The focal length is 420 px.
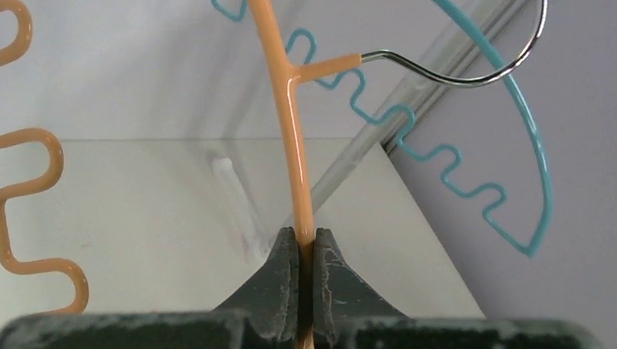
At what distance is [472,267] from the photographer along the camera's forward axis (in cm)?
87.9

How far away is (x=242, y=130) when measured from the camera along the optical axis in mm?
778

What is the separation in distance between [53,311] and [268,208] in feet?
1.131

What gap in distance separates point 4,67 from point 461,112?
78.0 cm

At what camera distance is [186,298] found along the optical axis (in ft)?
1.837

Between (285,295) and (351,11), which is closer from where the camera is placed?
(285,295)

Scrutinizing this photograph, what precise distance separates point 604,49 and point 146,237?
767mm

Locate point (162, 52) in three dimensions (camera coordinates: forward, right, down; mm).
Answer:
(567, -195, -162)

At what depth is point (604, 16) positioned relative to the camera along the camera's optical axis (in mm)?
674

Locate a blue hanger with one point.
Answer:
(531, 121)

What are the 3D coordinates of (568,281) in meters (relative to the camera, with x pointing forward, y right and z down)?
(0.735, 0.464, 0.192)

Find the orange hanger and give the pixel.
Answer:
(282, 70)

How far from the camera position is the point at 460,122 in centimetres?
88.8

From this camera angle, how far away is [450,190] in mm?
917

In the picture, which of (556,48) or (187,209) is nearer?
(187,209)

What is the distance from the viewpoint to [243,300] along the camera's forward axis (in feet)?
0.278

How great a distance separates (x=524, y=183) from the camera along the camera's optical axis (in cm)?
78.9

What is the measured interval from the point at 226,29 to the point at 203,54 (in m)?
0.049

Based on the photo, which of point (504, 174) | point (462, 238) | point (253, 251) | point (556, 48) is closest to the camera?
point (253, 251)
